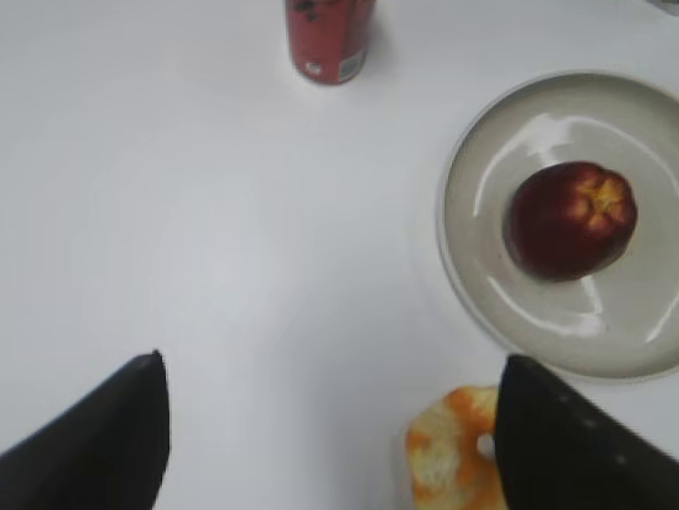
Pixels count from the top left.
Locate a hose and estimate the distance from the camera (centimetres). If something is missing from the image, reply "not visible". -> not visible
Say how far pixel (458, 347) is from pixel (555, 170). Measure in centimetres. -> 13.3
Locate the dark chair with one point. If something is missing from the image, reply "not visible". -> not visible
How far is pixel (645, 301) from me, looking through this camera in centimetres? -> 41.9
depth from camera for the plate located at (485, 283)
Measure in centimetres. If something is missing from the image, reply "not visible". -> 41.1
